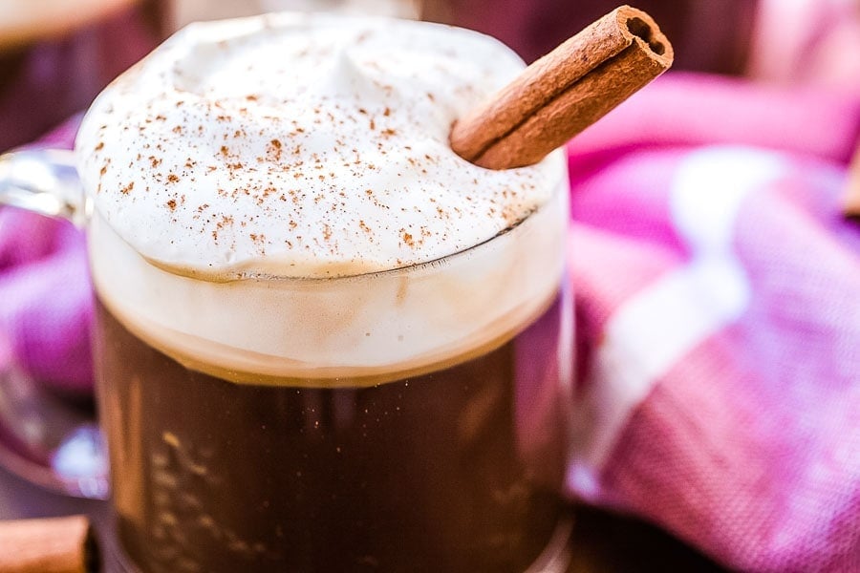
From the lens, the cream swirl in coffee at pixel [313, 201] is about two hundred thirty-seven millimetres away.
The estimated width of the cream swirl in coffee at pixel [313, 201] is eighty millimetres.
